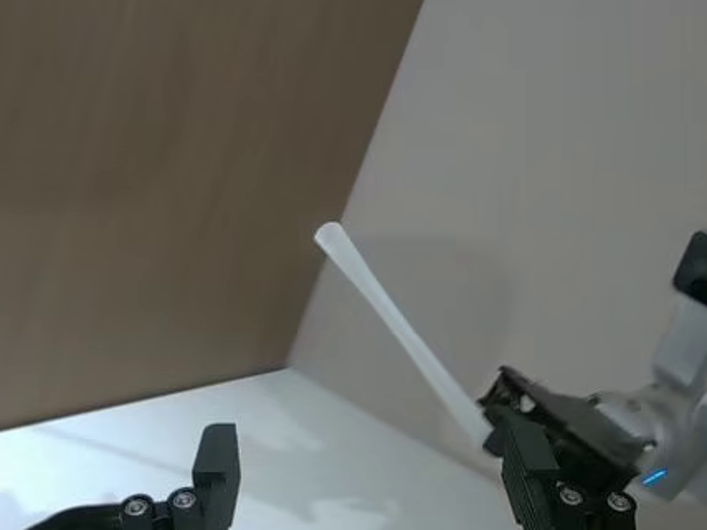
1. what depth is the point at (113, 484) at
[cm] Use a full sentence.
The range from the camera to the point at (113, 484) is 49 centimeters.
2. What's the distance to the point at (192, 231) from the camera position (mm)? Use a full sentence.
Looking through the camera, the point at (192, 231) is about 610 millimeters away.
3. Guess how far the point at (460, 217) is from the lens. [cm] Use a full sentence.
The z-distance from the camera to the point at (460, 217) is 82 centimeters.
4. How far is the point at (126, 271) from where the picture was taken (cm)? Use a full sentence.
Measured from the camera, the point at (126, 271) is 56 centimeters away.
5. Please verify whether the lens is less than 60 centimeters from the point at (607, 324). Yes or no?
no
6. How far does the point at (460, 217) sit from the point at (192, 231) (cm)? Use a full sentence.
A string stretched from the point at (192, 231) to the point at (460, 217) would measure 35 centimeters.
